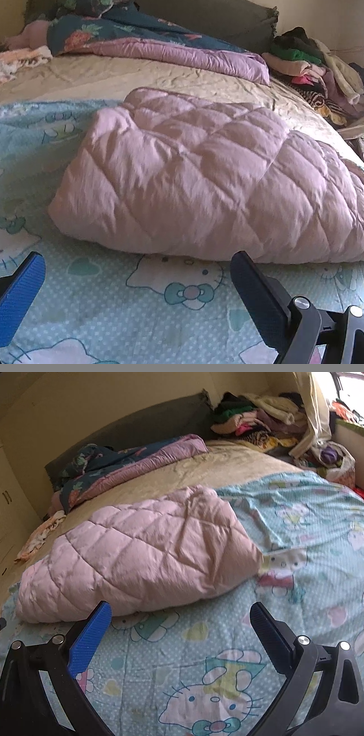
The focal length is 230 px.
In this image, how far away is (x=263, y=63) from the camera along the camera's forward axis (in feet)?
3.79

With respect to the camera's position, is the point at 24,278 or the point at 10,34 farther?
the point at 10,34

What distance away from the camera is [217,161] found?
0.22 metres

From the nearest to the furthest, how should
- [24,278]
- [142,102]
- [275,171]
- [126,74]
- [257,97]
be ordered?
1. [24,278]
2. [275,171]
3. [142,102]
4. [126,74]
5. [257,97]

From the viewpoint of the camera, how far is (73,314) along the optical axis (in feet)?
0.51

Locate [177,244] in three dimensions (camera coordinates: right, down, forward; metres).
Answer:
(-0.003, 0.055, 0.196)

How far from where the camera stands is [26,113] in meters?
0.39

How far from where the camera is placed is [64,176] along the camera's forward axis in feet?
0.61

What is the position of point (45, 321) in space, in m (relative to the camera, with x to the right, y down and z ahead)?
(-0.109, 0.119, 0.140)

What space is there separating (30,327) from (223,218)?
193mm

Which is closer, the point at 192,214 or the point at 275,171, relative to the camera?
the point at 192,214

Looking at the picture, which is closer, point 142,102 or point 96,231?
point 96,231

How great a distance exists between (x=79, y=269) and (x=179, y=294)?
0.10 meters

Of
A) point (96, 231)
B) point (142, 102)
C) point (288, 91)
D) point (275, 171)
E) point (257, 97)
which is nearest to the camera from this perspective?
point (96, 231)

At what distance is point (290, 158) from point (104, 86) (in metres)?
0.55

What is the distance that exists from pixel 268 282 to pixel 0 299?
0.10 meters

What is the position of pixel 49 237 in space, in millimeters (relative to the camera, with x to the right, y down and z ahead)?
(-135, 58, 203)

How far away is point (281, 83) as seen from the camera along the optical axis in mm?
1345

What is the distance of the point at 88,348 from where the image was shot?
13.7cm

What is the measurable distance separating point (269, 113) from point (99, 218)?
1.070ft

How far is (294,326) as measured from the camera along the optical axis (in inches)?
2.43

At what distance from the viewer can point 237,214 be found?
0.644 feet

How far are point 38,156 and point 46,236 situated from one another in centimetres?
15.3
